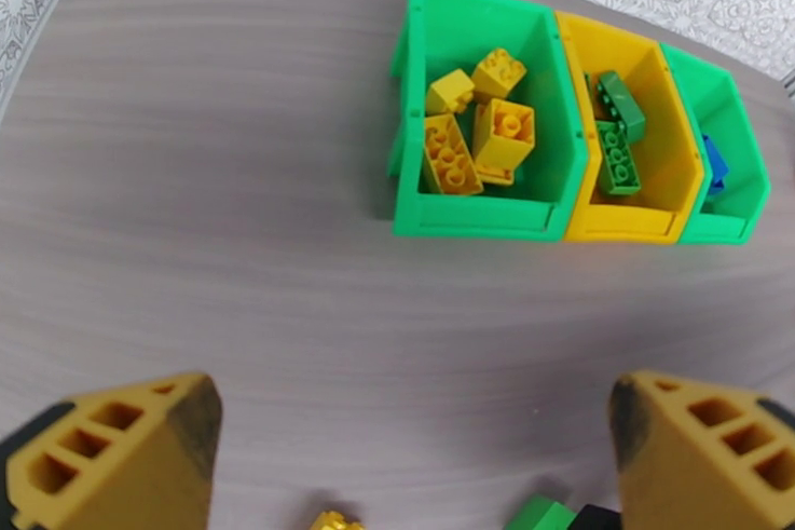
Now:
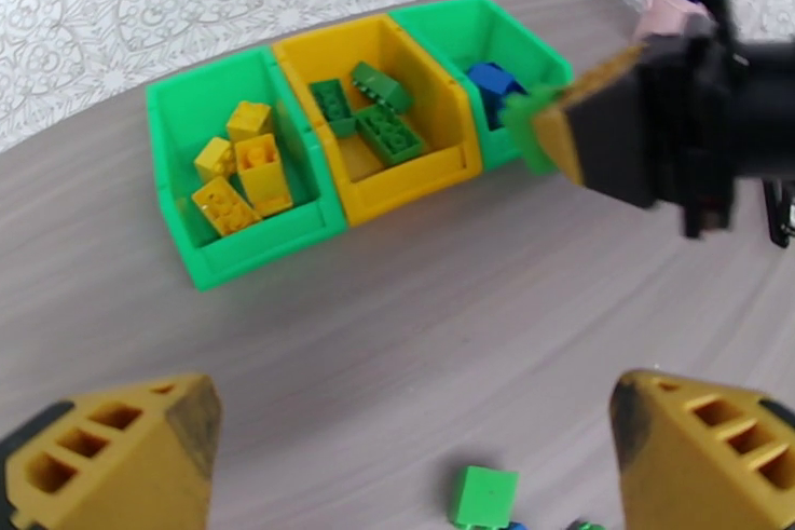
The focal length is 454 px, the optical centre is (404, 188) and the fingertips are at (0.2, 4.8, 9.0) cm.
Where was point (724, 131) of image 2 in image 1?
out of view
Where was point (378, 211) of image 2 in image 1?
[588, 238]
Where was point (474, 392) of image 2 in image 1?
[579, 433]
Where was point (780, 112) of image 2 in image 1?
out of view
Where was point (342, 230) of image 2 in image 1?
[553, 241]
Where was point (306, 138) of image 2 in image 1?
[576, 144]
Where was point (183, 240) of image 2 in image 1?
[413, 180]
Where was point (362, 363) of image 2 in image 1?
[510, 369]
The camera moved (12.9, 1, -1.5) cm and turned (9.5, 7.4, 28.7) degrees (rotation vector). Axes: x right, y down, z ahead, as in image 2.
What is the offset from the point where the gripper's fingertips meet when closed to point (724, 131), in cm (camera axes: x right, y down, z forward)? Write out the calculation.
Match in image 1: out of view, so can't triangulate
Estimated depth ~ 11.3 cm
Right of the camera ~ 10.0 cm
Down from the camera ~ -1.8 cm
Offset = (right, down, depth) - fingertips = (10.0, -1.8, 11.3) - (0.2, 4.8, 9.0) = (9.8, -6.6, 2.3) cm
Between the fingers? no
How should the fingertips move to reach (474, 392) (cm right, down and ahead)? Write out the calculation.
Match in image 1: (579, 433)
Lens distortion: too large to triangulate
Estimated depth ~ 28.5 cm
Right of the camera ~ 4.7 cm
Down from the camera ~ 14.0 cm
Offset = (right, down, depth) - fingertips = (4.7, 14.0, 28.5) - (0.2, 4.8, 9.0) = (4.5, 9.2, 19.5) cm
Between the fingers? no
